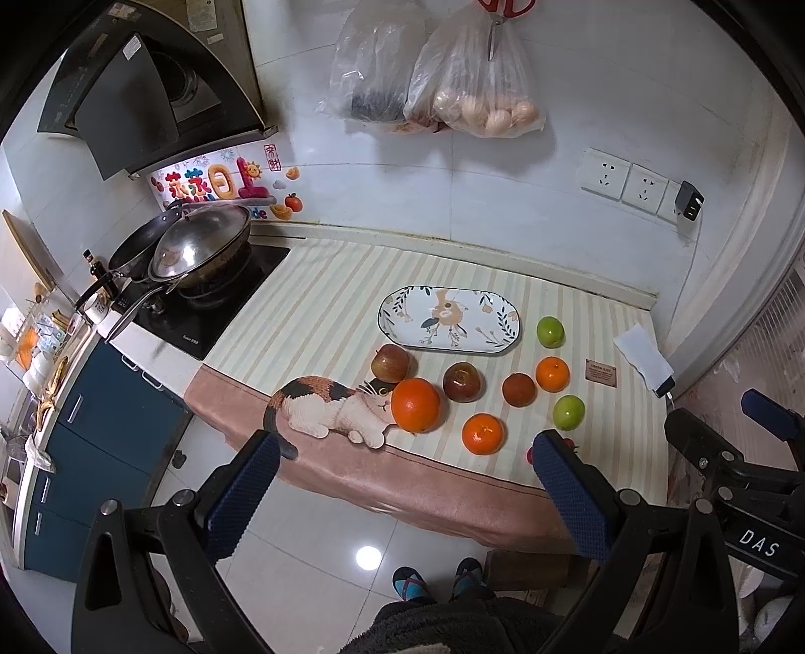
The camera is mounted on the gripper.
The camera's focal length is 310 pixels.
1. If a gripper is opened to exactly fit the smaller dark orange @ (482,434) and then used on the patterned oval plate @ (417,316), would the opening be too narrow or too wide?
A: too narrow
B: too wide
A
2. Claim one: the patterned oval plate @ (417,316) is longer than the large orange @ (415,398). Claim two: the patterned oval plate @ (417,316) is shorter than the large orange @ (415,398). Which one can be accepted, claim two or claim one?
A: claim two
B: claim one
B
